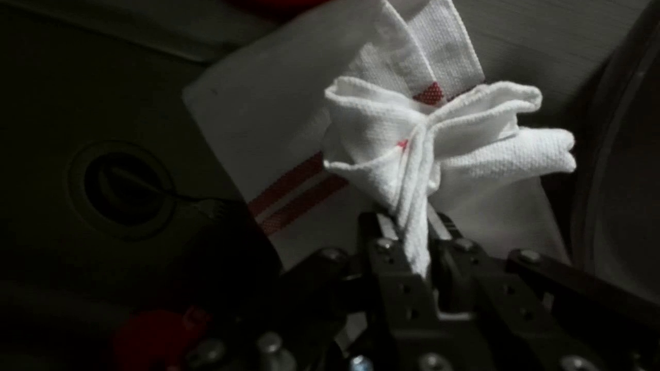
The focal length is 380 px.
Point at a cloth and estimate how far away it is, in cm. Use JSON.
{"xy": [255, 101], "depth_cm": 19.5}
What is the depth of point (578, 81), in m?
0.195
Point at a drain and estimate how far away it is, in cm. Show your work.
Pixel: (117, 174)
Endpoints: (69, 169), (173, 209)
Apparent size = sqrt((173 - 69)^2 + (209 - 169)^2) = 111 px
Actual size ≈ 11.6 cm
Depth = focal length * actual size / apparent size = 380 * 11.6 / 111 = 39.7 cm
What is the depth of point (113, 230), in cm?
43.0
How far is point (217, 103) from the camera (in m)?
0.197
